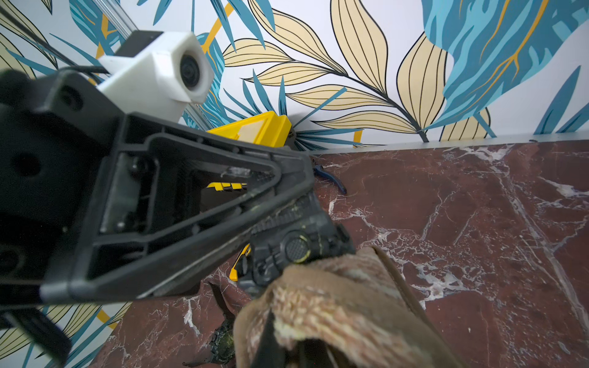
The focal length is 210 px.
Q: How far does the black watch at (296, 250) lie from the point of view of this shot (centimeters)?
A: 8.1 centimeters
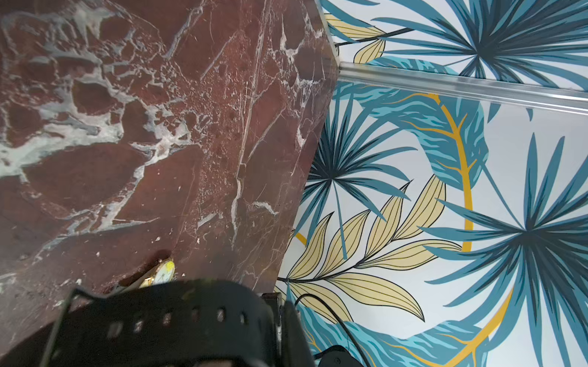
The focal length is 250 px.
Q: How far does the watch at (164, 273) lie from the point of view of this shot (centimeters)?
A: 25.1 centimeters
